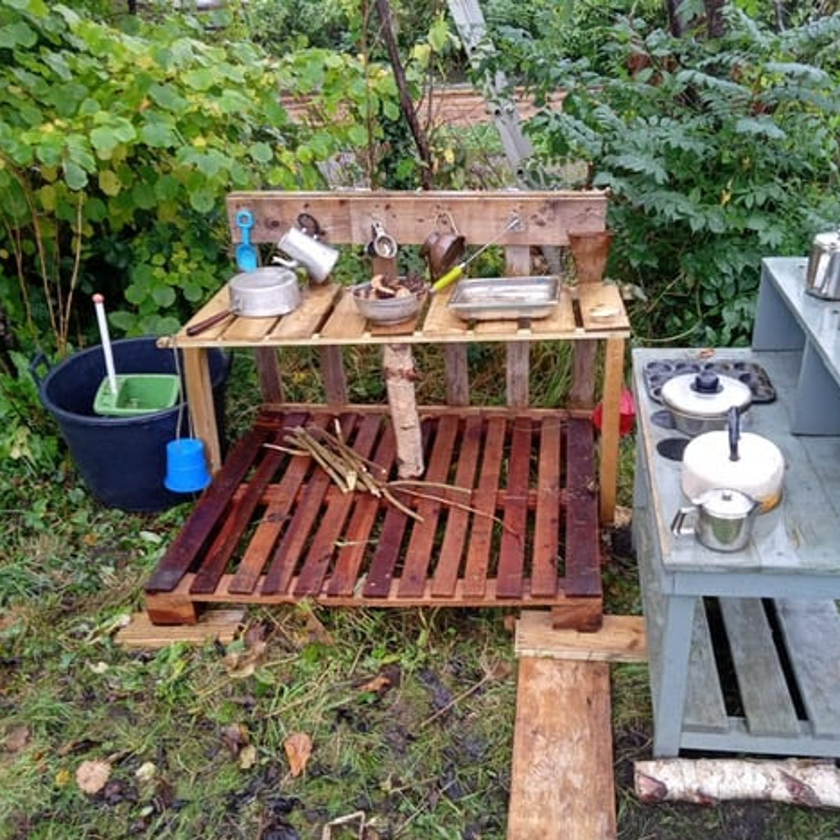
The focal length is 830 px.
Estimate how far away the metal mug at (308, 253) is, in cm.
318.2
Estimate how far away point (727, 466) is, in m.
1.900
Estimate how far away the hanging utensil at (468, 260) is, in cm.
307.8
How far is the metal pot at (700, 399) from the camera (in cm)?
225.4
